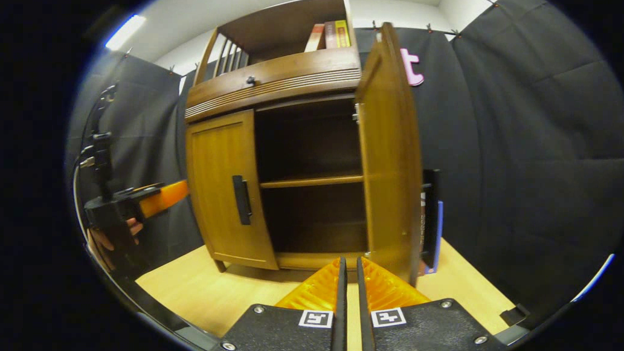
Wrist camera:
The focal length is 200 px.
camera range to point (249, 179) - 56.6 cm
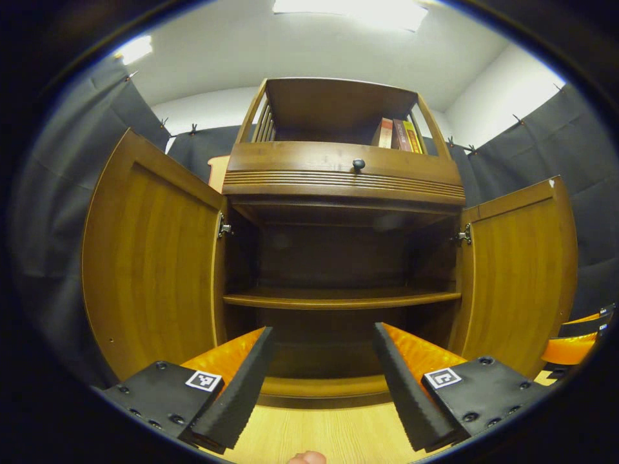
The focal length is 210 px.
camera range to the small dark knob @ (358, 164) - 40.4 cm
